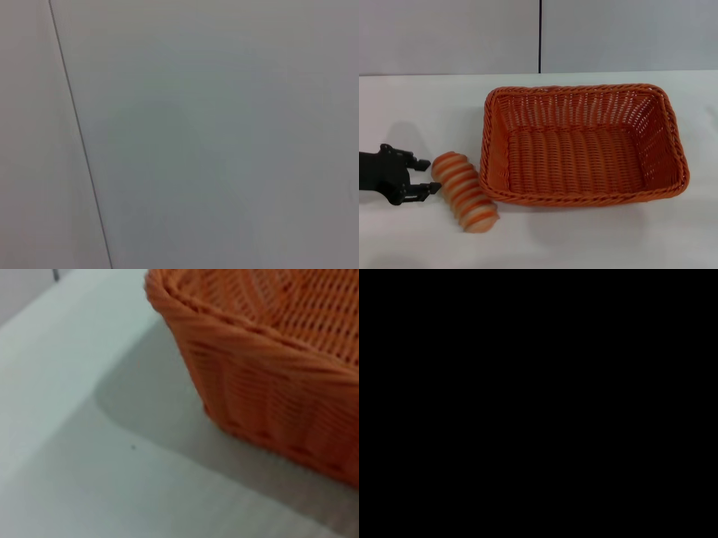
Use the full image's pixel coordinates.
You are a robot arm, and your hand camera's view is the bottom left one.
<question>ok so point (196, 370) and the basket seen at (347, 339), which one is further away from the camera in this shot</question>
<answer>The basket seen at (347, 339)</answer>
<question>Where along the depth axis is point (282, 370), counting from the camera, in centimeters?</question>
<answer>21.2 centimeters</answer>
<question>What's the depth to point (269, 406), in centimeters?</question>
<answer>24.9 centimeters</answer>
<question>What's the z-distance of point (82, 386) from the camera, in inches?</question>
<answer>13.0 inches</answer>
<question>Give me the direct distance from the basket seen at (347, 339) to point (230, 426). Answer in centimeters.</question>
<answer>10.2 centimeters</answer>
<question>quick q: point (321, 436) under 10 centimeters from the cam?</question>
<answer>No</answer>
